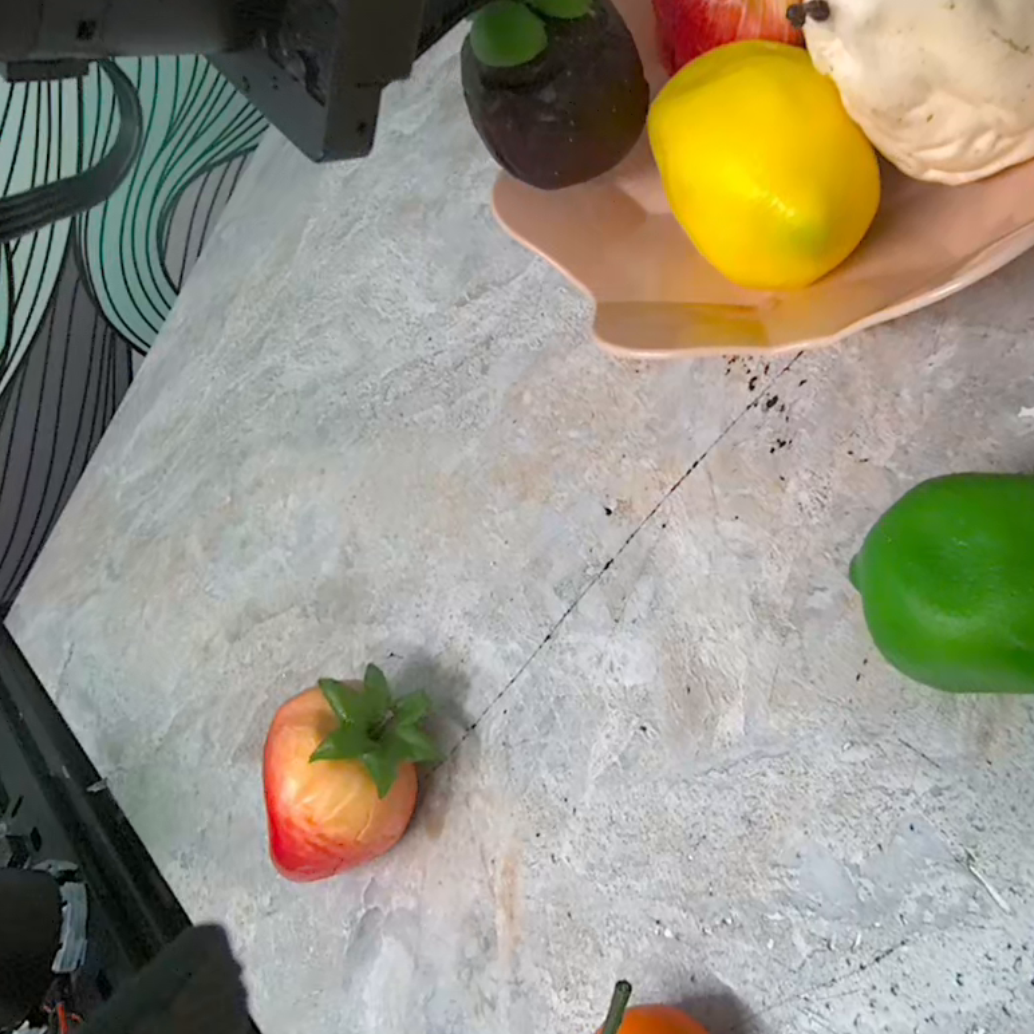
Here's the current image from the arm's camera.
**Question:** If a sheet slid horizontally across the camera's lens and covered the dark purple fruit seen at x=563, y=109 before the strawberry seen at x=348, y=745, which side did it come in from, left or right?
A) left
B) right
**Answer:** B

**Question:** To move the strawberry seen at x=348, y=745 toward the middle of the image, do I slide it right or left?
A) right
B) left
**Answer:** A

**Question:** With y measured upward from the image's bottom edge, which of the strawberry seen at x=348, y=745 or the dark purple fruit seen at x=563, y=109 comes first when sorting by y ascending?
A) the dark purple fruit
B) the strawberry
**Answer:** B

